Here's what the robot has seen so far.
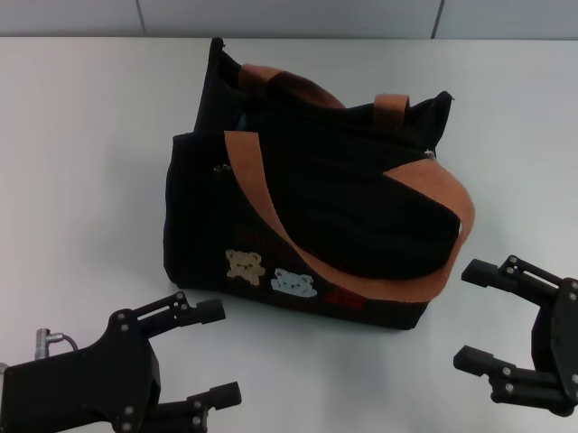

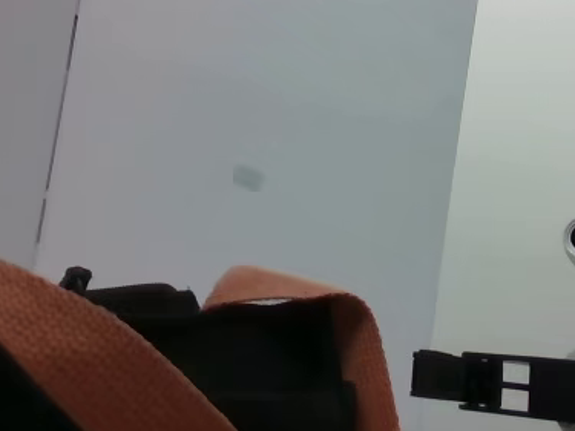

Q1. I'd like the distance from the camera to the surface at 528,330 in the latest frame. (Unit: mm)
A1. 1706 mm

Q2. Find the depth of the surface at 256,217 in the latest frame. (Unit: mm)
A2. 865 mm

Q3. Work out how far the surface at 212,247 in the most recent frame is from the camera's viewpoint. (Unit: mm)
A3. 871 mm

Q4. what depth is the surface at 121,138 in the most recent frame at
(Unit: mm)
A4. 887 mm

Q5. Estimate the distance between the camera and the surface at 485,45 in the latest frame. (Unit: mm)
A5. 1734 mm

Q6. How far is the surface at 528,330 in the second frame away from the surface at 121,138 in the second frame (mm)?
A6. 1051 mm

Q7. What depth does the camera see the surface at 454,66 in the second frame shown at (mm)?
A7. 837 mm

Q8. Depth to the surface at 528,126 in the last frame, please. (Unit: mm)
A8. 1711 mm

